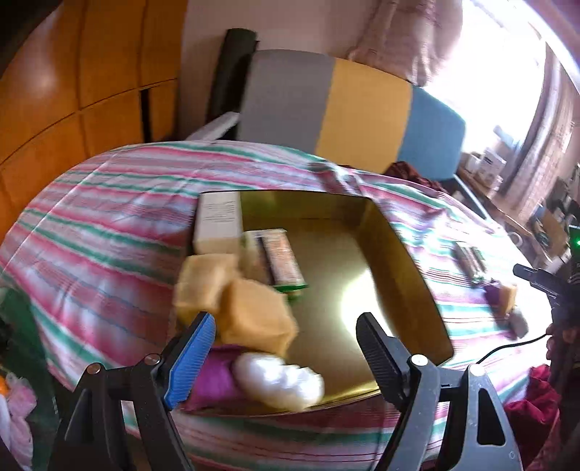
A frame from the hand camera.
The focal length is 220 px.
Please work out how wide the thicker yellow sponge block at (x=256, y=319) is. 66 mm
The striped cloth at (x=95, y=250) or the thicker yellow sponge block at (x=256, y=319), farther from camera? The striped cloth
